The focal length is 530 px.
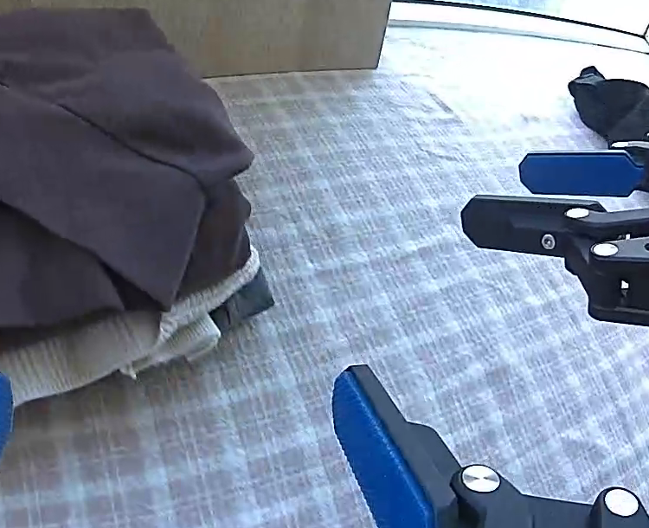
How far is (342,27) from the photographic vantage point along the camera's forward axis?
53.5 cm

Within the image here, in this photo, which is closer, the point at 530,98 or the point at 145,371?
the point at 145,371

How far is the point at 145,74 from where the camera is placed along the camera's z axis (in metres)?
0.278

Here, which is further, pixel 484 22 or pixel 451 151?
pixel 484 22

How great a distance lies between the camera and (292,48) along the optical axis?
52.8 centimetres

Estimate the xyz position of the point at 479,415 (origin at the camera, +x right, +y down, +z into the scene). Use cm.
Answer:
(11.4, 10.5, 35.9)

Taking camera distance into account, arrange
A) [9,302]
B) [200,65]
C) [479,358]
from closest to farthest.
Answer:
[9,302]
[479,358]
[200,65]

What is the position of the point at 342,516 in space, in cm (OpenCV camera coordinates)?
(1.8, 14.8, 29.4)

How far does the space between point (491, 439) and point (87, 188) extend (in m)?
0.305

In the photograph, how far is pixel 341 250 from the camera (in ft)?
1.354

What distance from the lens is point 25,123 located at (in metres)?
0.234

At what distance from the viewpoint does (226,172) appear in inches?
10.49

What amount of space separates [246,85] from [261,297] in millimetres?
272

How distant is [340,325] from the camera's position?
14.67 inches

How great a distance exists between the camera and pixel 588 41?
34.90 inches

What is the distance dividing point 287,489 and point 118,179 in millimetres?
198

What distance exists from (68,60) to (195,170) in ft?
0.355

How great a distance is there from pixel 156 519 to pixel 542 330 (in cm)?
32.7

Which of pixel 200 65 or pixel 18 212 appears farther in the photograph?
pixel 200 65

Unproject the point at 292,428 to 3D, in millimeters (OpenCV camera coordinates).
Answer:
(-16, 100, 318)

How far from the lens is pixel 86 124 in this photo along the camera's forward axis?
0.814ft

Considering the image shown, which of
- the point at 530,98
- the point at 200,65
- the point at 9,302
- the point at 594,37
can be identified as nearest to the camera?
the point at 9,302

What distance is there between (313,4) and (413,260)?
275 mm
